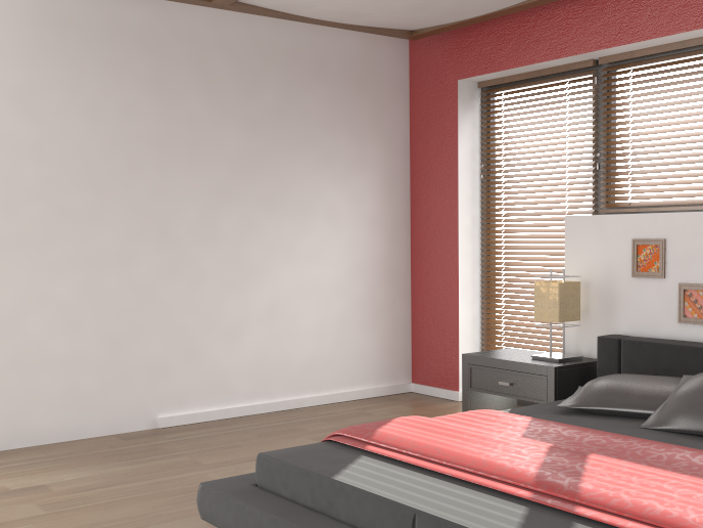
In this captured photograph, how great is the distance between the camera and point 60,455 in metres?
4.64

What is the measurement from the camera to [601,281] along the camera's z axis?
191 inches

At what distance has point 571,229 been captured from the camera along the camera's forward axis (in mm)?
5024

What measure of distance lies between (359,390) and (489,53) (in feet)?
7.68

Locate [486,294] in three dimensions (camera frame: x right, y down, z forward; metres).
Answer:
(0.90, 0.20, 6.00)

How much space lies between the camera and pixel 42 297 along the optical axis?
489 cm

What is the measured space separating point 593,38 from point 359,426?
8.95 feet

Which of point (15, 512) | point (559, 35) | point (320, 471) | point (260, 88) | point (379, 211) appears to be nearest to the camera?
point (320, 471)

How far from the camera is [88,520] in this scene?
3.55 metres

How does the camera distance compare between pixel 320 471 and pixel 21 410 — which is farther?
pixel 21 410

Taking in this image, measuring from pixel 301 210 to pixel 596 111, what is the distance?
6.27 ft

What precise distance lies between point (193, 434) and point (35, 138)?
1797 millimetres

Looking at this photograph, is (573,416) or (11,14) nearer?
(573,416)

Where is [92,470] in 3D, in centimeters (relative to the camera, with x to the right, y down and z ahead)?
(-123, 98, 434)

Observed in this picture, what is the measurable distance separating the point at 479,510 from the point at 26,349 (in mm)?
3104

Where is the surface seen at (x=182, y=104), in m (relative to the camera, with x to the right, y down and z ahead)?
(-0.98, -0.92, 5.34)

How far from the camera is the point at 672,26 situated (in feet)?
15.0

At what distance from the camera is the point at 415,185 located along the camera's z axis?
629 centimetres

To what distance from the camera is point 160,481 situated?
13.5ft

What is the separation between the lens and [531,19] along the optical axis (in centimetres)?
537

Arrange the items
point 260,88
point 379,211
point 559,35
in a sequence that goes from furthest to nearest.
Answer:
point 379,211 → point 260,88 → point 559,35

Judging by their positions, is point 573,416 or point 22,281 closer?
point 573,416

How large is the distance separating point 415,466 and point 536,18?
323cm
